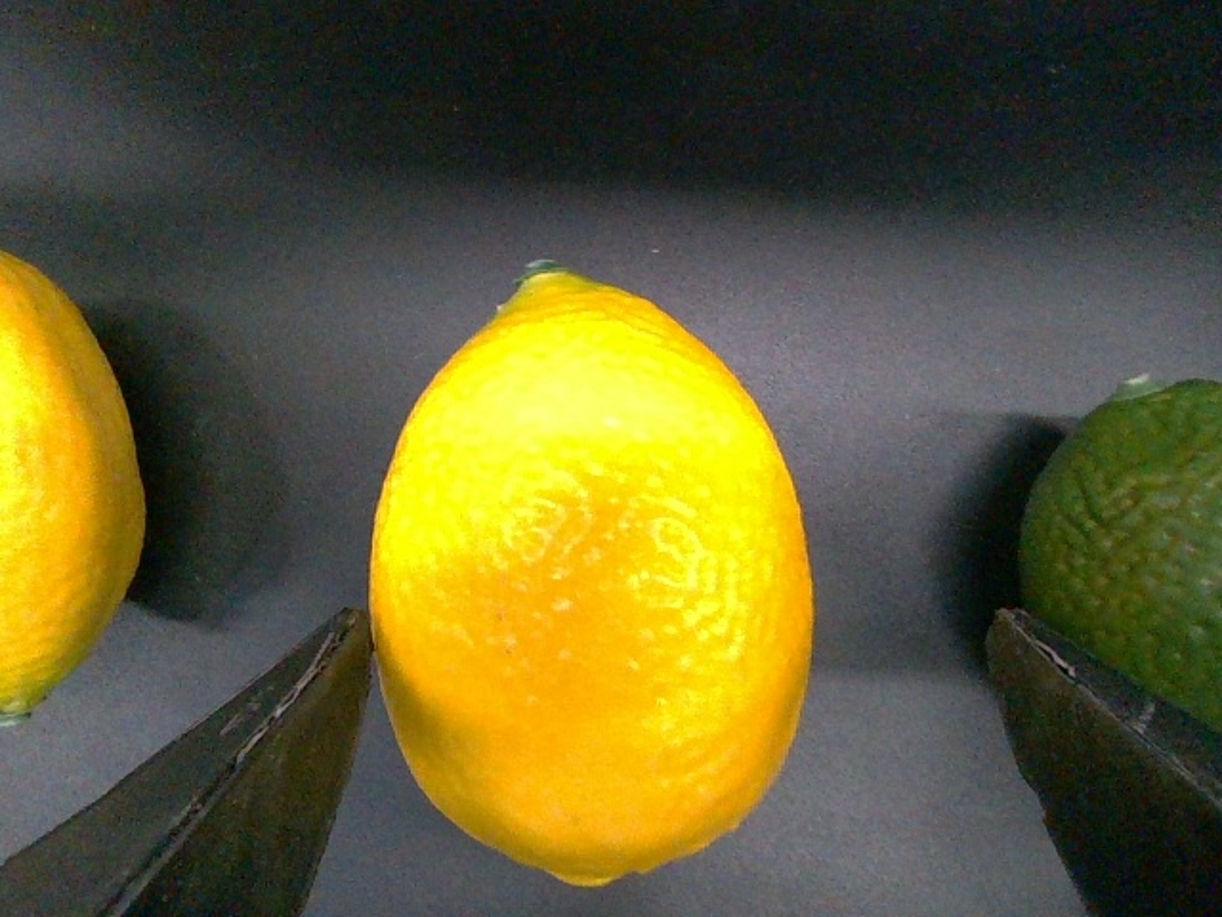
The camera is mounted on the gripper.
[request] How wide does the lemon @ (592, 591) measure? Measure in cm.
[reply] Approx. 6.0 centimeters.
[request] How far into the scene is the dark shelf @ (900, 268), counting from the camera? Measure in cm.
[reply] Approx. 14.7 centimeters.
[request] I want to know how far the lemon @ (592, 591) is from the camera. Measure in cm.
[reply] Approx. 8.5 centimeters.
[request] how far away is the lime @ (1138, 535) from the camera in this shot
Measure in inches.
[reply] Approx. 4.3 inches.
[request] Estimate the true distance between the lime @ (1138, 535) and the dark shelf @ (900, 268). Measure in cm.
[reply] Approx. 6.5 centimeters.
